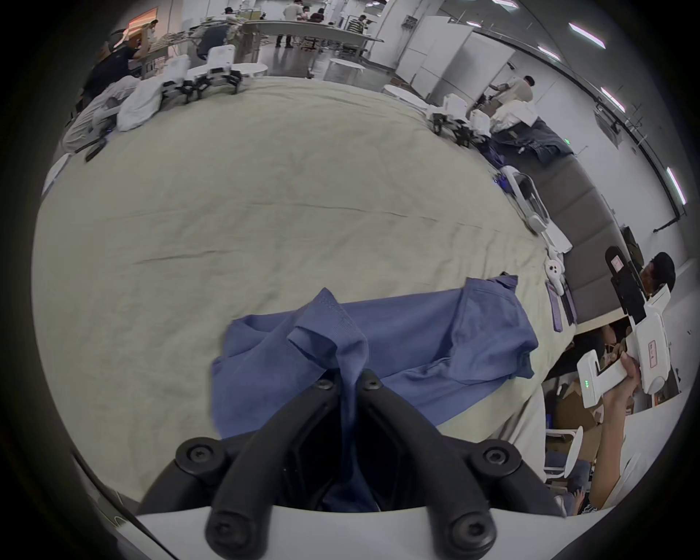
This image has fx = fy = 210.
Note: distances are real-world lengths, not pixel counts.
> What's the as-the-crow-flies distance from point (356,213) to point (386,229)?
5.1 centimetres.
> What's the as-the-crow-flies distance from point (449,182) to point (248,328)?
53.8 centimetres.
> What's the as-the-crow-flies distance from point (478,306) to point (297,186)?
32.8 centimetres.
